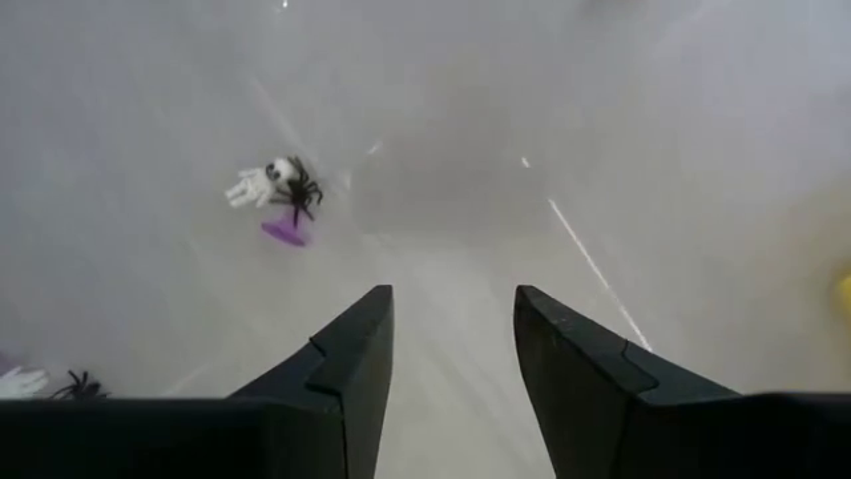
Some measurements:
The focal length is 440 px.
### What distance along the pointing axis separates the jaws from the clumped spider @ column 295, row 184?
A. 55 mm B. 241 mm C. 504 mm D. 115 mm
D

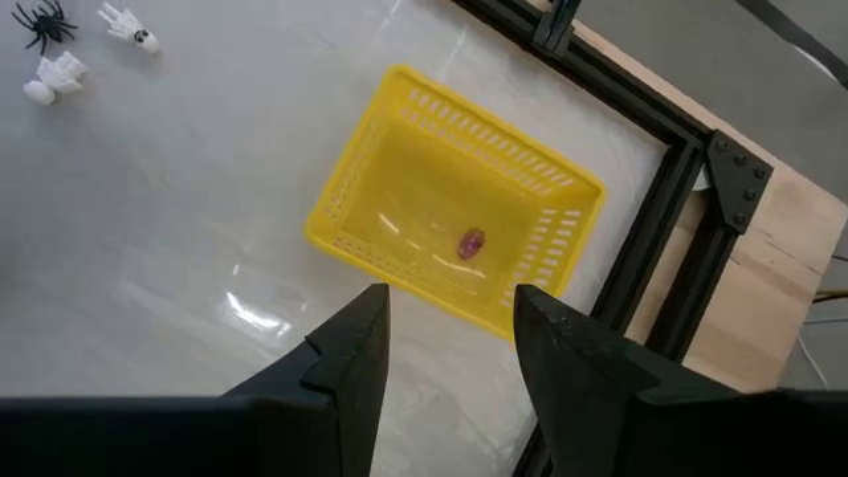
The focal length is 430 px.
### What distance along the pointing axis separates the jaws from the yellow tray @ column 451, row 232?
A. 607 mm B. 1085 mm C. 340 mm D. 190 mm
D

